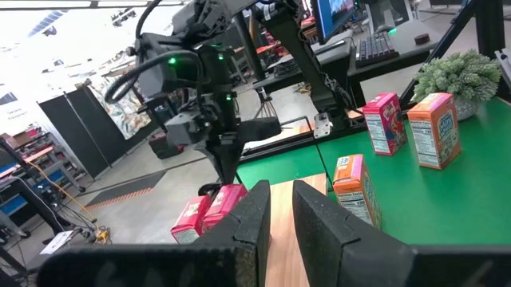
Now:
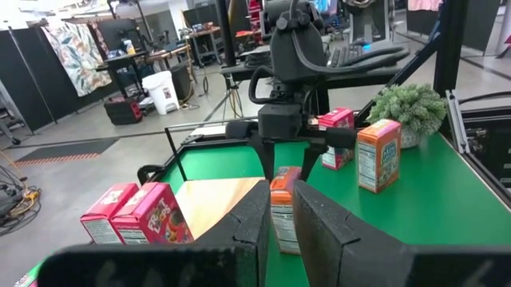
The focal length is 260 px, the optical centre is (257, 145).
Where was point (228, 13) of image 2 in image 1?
[250, 31]
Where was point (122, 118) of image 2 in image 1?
[166, 151]
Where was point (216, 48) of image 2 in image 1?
[239, 69]
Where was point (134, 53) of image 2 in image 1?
hidden
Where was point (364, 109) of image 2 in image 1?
[407, 90]
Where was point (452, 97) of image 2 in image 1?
[504, 57]
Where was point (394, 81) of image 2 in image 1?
[432, 56]
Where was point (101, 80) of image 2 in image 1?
[142, 121]
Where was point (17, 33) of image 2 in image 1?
[70, 96]
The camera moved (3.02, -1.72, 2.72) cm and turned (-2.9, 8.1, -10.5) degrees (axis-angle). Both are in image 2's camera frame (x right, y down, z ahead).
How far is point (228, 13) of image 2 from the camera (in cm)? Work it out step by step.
Match in image 1: (250, 31)
Lens distortion: small
Corrected for the turn = (250, 31) rotated by (2.9, -8.1, 10.5) degrees = (235, 11)
Shift in x = 235 - 228 = 7 px, too small to triangulate
Depth by eye ≈ 114.4 cm
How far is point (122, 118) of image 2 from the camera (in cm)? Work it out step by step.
Match in image 1: (166, 151)
Lens distortion: small
Corrected for the turn = (166, 151) rotated by (2.9, -8.1, 10.5) degrees = (124, 117)
Shift in x = 124 - 122 = 2 px, too small to triangulate
Depth by eye ≈ 421.3 cm
